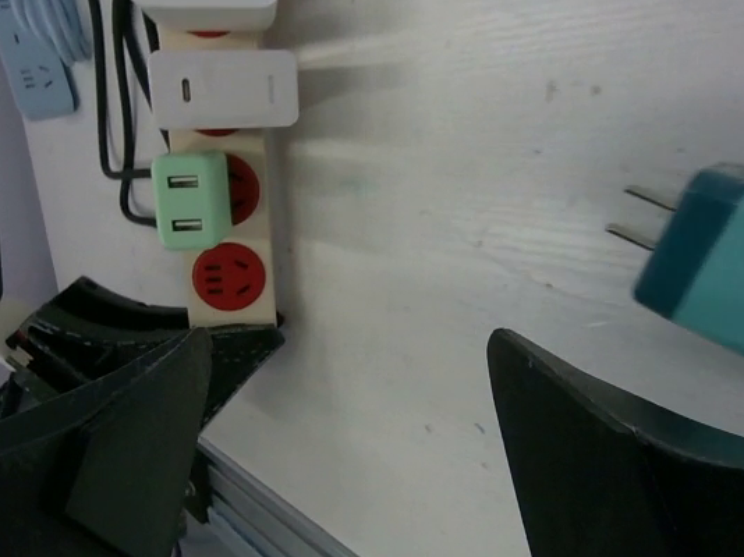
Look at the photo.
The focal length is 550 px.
the green adapter near (x=191, y=198)_width - 3.1 cm
farther target (the teal plug near (x=719, y=276), the green adapter near (x=191, y=198)) - The green adapter
